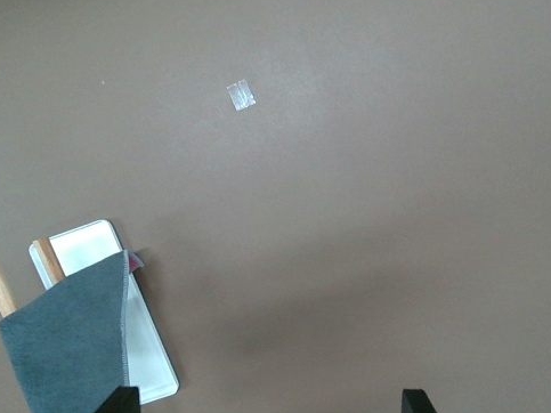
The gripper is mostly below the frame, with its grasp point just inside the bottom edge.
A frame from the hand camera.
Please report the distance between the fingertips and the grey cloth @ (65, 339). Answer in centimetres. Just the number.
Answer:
35.9
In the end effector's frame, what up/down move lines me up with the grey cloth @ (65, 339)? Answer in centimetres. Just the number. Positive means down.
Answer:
7.2
